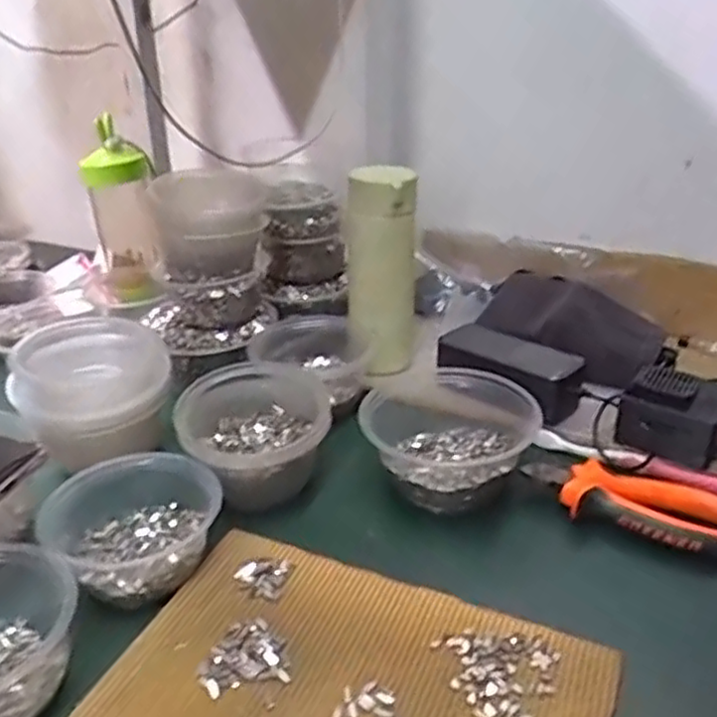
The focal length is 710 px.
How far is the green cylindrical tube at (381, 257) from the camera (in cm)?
68.6
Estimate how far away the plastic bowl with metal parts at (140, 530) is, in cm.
48.8
